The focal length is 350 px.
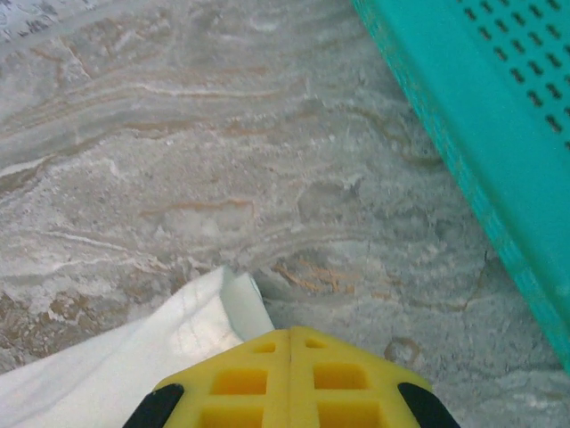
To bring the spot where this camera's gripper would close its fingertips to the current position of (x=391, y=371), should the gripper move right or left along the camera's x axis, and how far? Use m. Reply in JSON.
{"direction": "right", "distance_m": 0.020}

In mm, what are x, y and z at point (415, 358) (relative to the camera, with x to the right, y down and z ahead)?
(55, 61, 147)

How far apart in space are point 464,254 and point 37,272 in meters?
0.231

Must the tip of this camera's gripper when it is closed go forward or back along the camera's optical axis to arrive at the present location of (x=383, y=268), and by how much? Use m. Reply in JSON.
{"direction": "forward", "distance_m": 0.067}

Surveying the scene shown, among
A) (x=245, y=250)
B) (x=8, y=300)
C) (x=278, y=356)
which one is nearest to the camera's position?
(x=278, y=356)

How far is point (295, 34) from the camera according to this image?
8.45 inches

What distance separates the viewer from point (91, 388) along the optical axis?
0.550 ft

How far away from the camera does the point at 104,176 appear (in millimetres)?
213

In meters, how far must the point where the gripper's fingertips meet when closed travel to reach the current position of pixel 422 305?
0.084

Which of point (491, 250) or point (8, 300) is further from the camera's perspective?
point (8, 300)

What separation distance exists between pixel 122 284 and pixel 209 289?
60 mm

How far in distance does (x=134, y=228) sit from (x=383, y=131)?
14.7 centimetres

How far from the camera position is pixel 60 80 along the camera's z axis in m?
0.249

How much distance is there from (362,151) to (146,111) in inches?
5.50

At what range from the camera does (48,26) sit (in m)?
0.281

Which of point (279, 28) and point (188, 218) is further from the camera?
point (279, 28)

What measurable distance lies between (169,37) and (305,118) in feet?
0.400

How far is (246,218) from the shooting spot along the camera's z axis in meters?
0.184

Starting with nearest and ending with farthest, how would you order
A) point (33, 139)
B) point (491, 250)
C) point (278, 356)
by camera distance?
point (278, 356) < point (491, 250) < point (33, 139)

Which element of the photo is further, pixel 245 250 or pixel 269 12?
pixel 269 12

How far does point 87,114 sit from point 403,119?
202mm

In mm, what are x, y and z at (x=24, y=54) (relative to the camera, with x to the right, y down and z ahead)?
(-203, -124, 267)

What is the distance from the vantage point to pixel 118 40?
249 mm

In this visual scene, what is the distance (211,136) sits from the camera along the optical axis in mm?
205

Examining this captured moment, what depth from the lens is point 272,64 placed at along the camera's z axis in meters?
0.211

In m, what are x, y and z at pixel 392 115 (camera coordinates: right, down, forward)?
(0.056, -0.052, 0.183)

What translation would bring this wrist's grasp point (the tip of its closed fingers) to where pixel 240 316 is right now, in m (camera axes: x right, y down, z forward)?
(-0.021, 0.010, 0.062)
